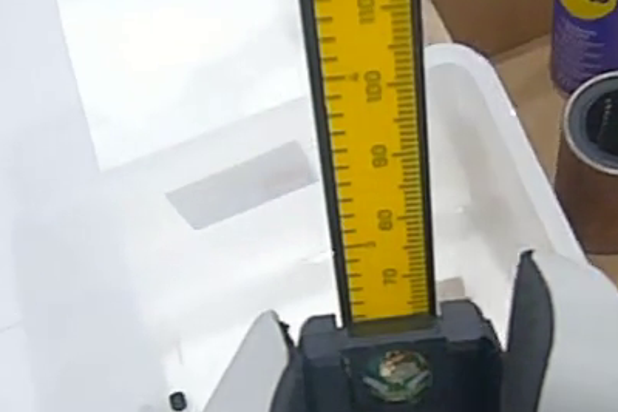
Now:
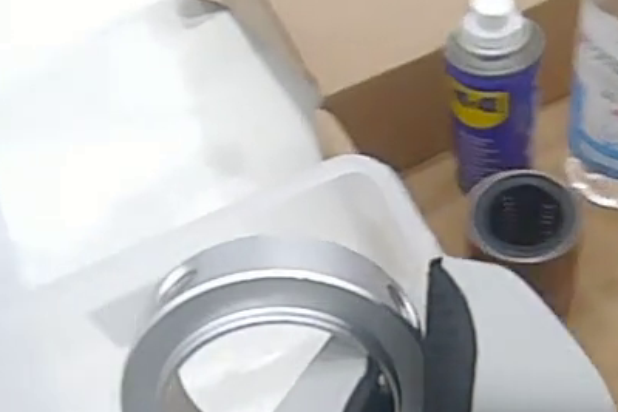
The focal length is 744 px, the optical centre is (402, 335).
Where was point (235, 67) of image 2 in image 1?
out of view
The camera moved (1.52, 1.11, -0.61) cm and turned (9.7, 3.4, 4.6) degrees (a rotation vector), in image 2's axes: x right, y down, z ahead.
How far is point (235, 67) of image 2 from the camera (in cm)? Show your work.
In image 1: out of view, so can't triangulate
Depth by eye ≈ 49.6 cm
